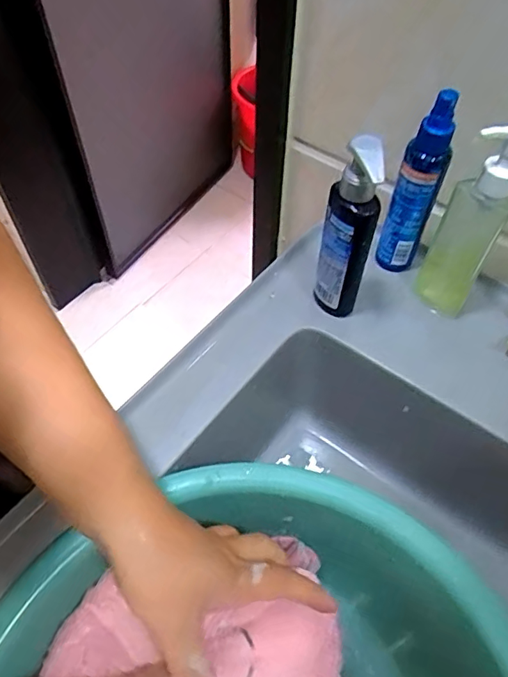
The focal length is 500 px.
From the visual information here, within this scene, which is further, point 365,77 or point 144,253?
point 144,253

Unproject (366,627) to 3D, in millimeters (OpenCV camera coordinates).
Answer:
(88, 226, 393)

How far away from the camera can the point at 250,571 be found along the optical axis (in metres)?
0.292

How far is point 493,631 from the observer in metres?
0.318

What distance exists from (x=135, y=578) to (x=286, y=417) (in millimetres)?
299

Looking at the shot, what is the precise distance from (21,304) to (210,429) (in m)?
0.325

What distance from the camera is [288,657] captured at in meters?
0.314

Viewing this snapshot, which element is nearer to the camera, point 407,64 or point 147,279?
point 407,64

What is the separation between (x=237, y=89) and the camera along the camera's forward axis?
1733mm

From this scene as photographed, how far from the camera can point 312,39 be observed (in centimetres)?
50.9

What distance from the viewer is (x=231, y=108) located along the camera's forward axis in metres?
1.844

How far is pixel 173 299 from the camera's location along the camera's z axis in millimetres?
1669

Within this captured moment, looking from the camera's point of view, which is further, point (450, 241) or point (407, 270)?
point (407, 270)

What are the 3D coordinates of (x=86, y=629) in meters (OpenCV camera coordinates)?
(-0.108, 0.188, 0.324)

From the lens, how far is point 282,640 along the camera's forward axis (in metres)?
0.318

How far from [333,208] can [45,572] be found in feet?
1.079

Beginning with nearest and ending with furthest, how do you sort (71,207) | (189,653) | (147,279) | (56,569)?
(189,653), (56,569), (71,207), (147,279)

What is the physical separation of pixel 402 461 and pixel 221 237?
1.310m

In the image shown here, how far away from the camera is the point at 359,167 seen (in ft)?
1.145

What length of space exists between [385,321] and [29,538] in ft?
1.136

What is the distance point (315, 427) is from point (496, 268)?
0.238m

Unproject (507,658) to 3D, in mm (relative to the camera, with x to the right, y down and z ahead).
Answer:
(156, 197, 309)

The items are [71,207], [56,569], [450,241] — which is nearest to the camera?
[56,569]
